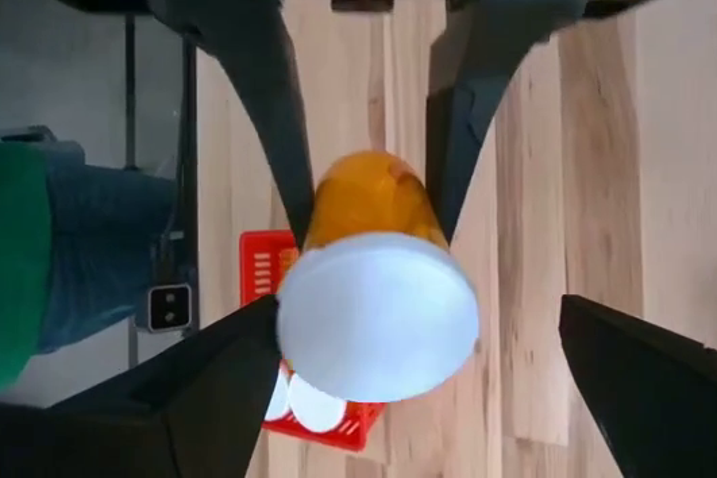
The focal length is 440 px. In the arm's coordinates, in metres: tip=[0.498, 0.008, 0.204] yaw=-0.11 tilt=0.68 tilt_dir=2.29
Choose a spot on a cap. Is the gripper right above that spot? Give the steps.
Cap: pixel (378, 313)
Going straight down, the gripper lands at: (426, 311)
Error right in the image ≈ -0.002 m
Error up in the image ≈ 0.001 m
Image right, in the arm's axes = (cos(yaw), sin(yaw)) = (cos(-0.11), sin(-0.11)) = (0.994, -0.110)
Image up, in the arm's axes = (-sin(yaw), cos(yaw)) = (0.110, 0.994)
Move = error right * image right + error up * image up = -0.002 * (0.994, -0.110) + 0.001 * (0.110, 0.994) = (-0.002, 0.001) m
Goal = tip + move = (0.498, 0.008) + (-0.002, 0.001) = (0.496, 0.009) m
Length of the move = sqrt((-0.002)^2 + 0.001^2) = 0.002 m
Lined up (within 0.02 m)? 0.002 < 0.02, so yes
